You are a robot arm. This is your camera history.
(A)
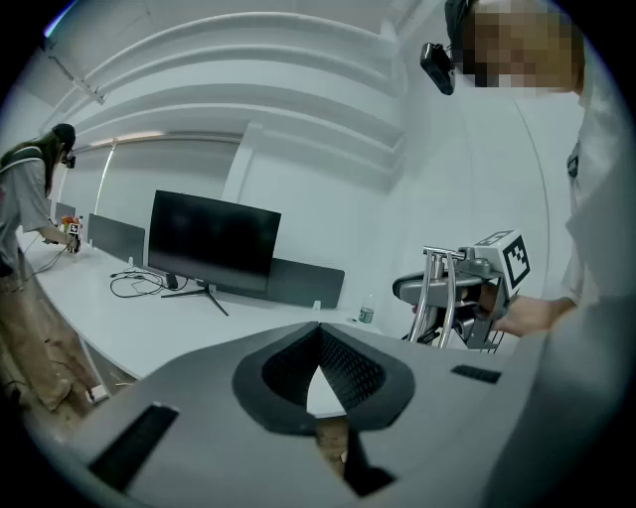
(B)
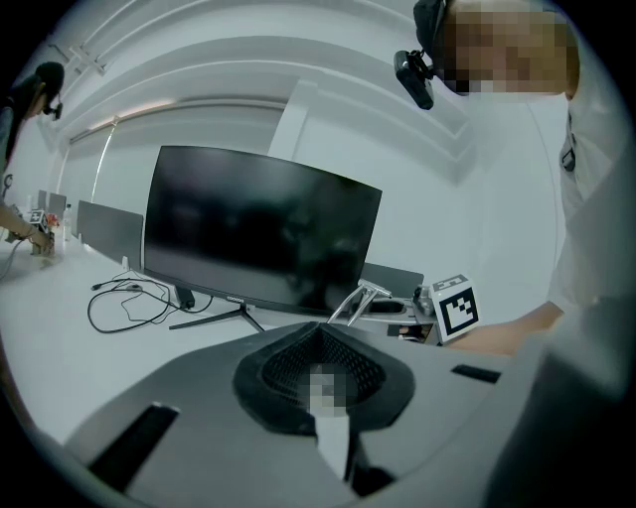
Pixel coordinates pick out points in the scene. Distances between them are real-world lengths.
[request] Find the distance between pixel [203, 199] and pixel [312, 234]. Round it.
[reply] 28 cm
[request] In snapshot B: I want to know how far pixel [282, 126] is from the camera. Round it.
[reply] 48 cm
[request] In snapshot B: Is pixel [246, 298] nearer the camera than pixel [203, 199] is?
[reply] no
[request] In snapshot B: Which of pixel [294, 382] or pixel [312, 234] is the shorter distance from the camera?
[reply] pixel [294, 382]
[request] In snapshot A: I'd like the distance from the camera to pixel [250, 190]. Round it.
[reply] 77 cm
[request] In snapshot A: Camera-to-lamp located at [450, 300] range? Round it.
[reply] 12 cm
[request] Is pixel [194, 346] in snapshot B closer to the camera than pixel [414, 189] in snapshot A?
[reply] yes
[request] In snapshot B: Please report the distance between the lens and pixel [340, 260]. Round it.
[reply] 38 cm
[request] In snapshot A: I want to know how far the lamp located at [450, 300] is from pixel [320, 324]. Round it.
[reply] 13 cm
